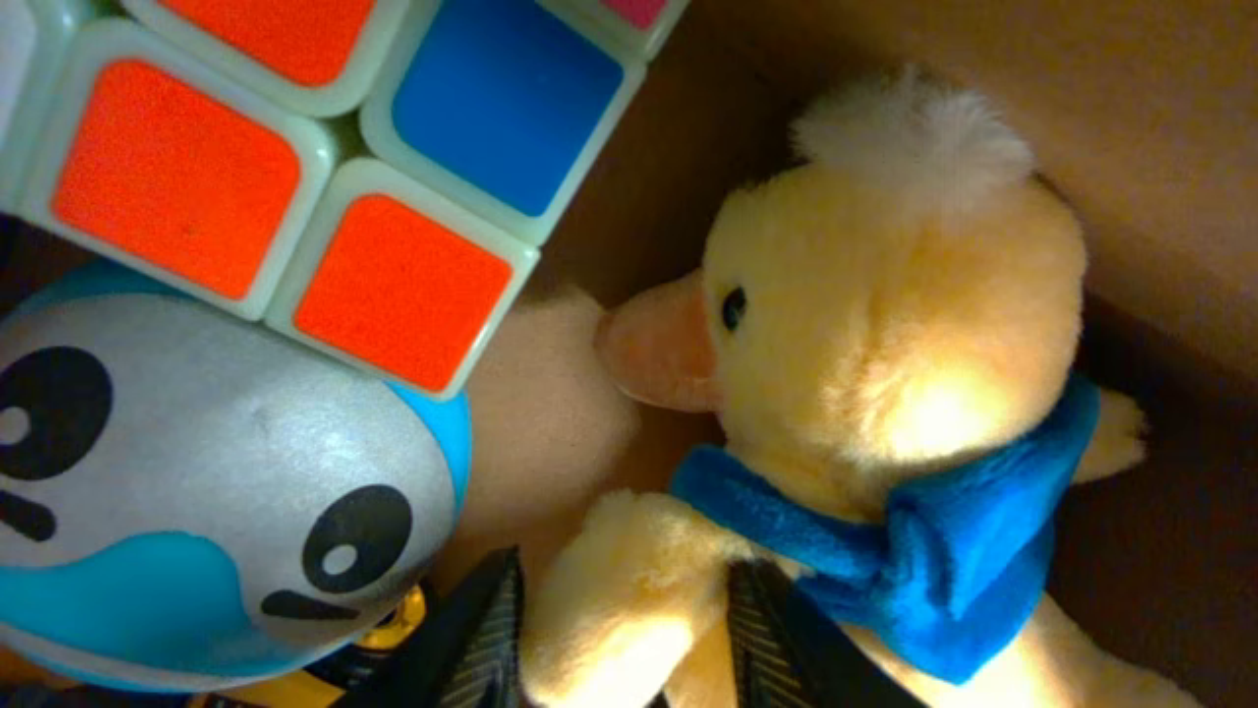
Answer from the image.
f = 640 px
how wide the cube at pixel 407,272 is?
Answer:
~0.7 in.
Say the depth of the cube at pixel 407,272.
Answer:
~2.3 in.
